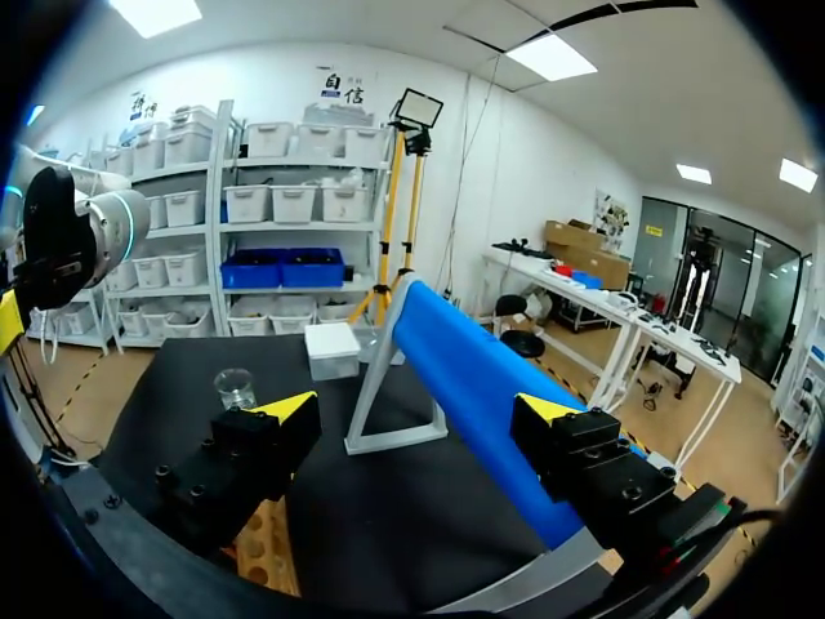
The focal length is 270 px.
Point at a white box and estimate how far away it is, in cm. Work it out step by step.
Pixel: (333, 346)
Endpoints: (308, 353), (360, 347)
Size in the image = sqrt((360 - 308)^2 + (353 - 347)^2) = 52 px
Physical size ≈ 10.3 cm
Distance = focal length * physical size / size in the image = 270 * 10.3 / 52 = 53.5 cm
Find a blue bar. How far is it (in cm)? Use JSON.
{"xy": [477, 368], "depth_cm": 17.5}
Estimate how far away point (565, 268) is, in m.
1.860
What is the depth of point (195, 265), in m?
1.386
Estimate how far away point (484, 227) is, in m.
2.705
